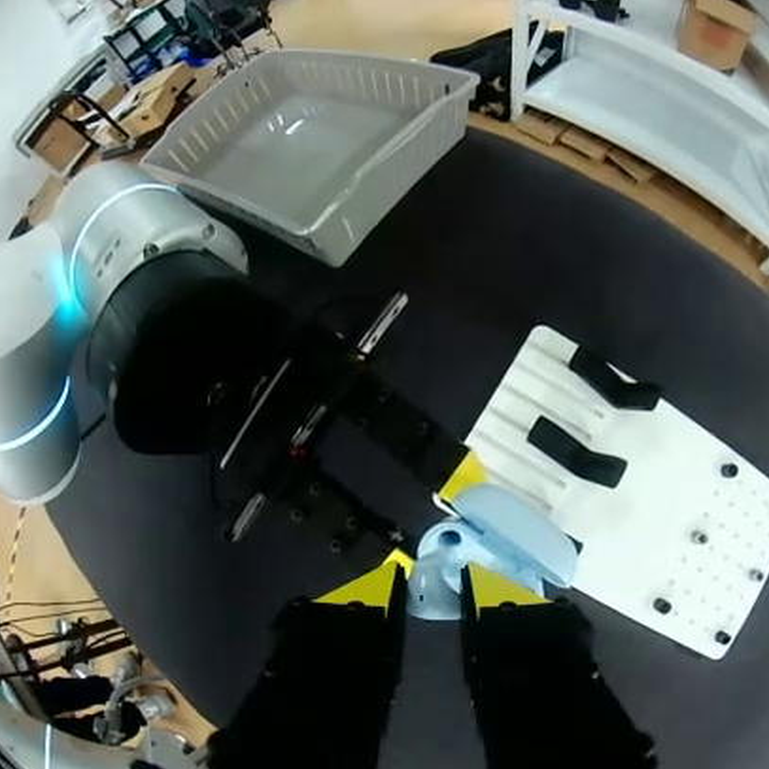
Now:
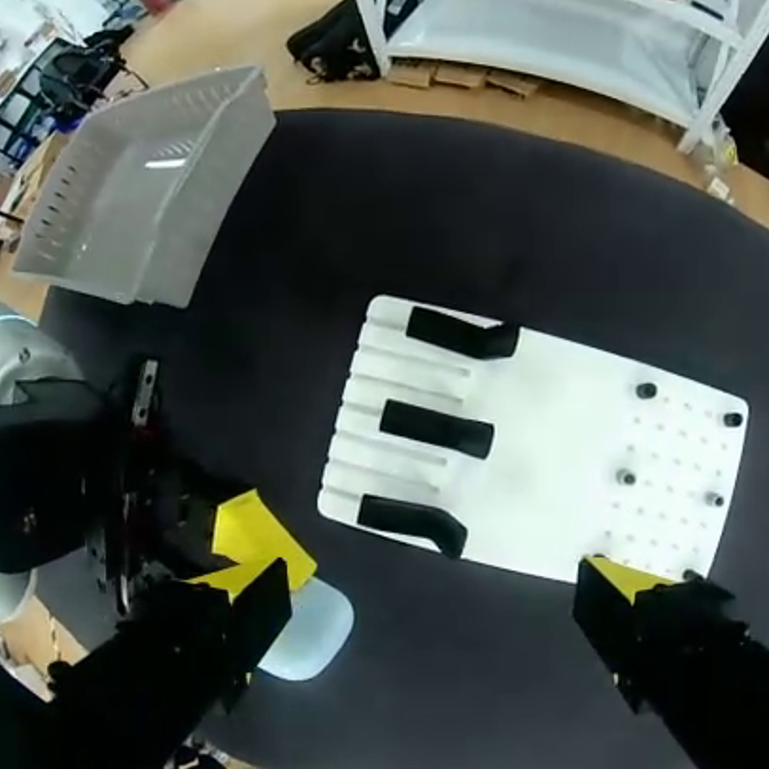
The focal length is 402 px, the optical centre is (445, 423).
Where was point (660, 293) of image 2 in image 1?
[752, 395]
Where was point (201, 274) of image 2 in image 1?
[362, 243]
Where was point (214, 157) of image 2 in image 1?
[421, 141]
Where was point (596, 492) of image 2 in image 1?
[672, 543]
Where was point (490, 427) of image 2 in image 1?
[623, 463]
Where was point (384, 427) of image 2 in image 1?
[531, 439]
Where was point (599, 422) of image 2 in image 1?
[690, 486]
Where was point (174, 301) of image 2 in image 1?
[330, 257]
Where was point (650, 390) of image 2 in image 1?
[732, 471]
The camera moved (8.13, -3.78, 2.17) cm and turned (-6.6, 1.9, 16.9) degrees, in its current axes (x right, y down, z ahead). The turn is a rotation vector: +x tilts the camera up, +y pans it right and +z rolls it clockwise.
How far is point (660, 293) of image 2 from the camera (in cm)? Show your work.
Same point in image 1: (752, 395)
Lens distortion: too large to triangulate
Depth by eye ≈ 25.9 cm
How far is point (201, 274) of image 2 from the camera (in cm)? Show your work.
Same point in image 1: (362, 243)
Lens distortion: too large to triangulate
Depth by eye ≈ 28.7 cm
